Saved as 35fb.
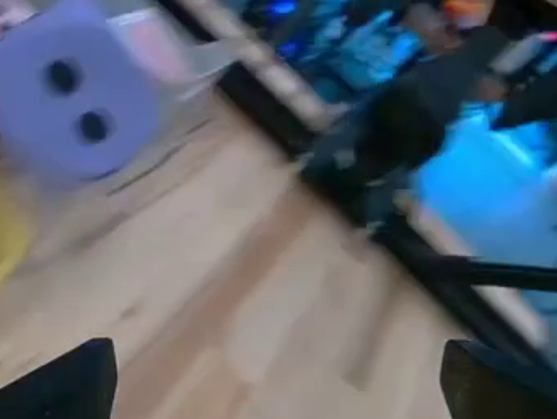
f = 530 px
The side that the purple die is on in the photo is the left.
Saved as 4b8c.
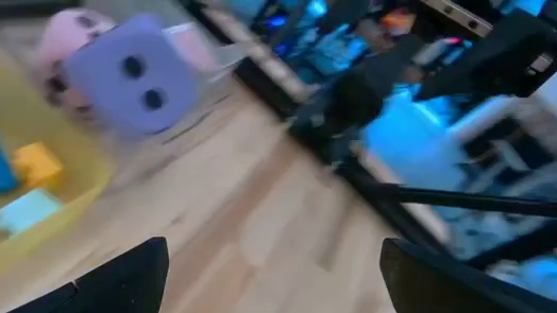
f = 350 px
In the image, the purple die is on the left.
